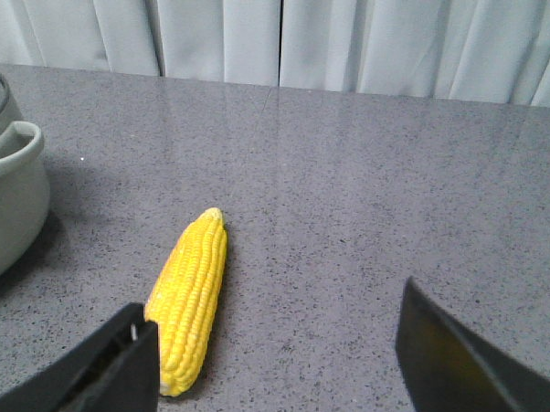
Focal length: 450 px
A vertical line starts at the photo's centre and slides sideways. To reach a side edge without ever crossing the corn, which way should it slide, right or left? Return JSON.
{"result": "right"}
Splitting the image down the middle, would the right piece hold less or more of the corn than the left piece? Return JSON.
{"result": "less"}
